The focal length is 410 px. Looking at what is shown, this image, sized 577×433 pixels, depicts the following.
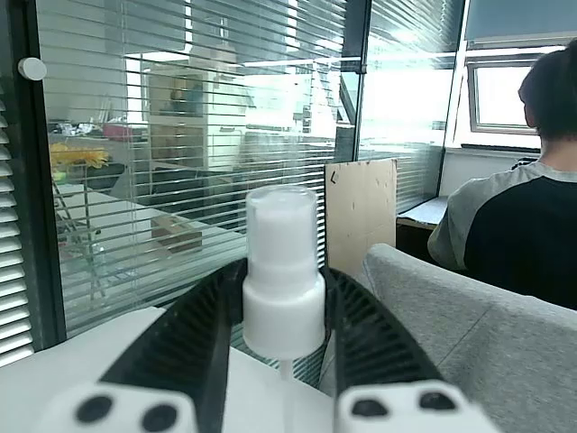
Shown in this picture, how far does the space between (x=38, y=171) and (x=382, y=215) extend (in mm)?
1075

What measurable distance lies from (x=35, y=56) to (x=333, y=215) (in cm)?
81.1

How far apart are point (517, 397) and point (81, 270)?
2.280 feet

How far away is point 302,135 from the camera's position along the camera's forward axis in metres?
1.18

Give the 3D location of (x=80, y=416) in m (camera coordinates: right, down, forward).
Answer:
(-0.037, 0.034, 0.069)

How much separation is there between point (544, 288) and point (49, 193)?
0.87m

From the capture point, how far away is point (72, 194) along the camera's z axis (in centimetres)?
70.4

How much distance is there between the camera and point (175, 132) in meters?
0.84

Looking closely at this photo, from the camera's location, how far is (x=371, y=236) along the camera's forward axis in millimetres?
1396

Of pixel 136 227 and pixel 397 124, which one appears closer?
pixel 136 227

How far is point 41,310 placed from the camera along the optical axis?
2.176 feet

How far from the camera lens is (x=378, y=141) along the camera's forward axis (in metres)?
1.56

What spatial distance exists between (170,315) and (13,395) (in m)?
0.61

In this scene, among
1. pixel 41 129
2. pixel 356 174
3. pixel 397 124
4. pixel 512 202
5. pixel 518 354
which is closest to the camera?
pixel 518 354

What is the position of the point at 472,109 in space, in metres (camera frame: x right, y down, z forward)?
(0.900, -0.546, 2.079)

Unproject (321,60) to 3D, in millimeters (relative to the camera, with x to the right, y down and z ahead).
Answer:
(73, -453, 1184)

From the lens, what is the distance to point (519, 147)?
78.41 inches

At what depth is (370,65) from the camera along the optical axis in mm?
1411

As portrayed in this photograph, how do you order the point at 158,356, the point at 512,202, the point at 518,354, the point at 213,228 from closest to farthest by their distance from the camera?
the point at 158,356 < the point at 518,354 < the point at 512,202 < the point at 213,228

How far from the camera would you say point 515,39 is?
1.92 metres

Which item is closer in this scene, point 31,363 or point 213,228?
point 31,363

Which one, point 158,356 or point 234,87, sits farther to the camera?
point 234,87

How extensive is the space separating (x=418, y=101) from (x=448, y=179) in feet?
1.89
